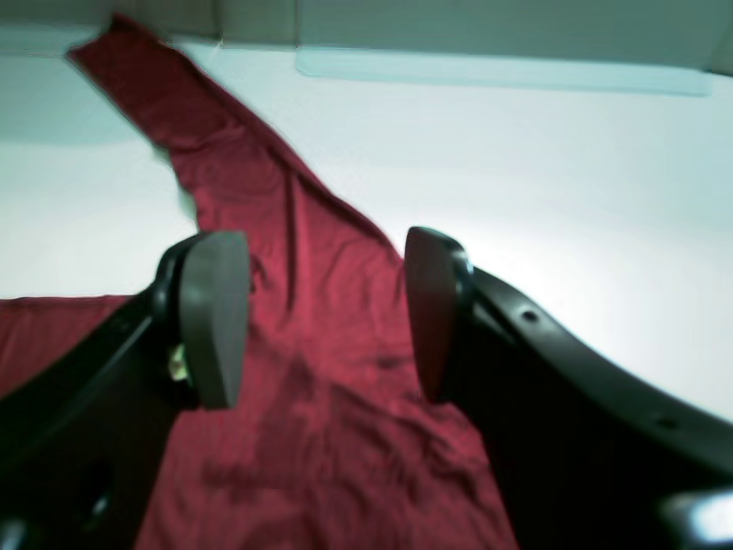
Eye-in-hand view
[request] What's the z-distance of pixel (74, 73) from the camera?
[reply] 49 centimetres
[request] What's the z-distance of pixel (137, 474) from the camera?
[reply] 7 centimetres
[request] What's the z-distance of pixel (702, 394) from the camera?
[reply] 37 centimetres
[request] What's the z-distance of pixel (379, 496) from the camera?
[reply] 29 centimetres
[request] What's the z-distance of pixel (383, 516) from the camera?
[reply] 28 centimetres
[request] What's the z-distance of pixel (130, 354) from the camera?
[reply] 7 centimetres
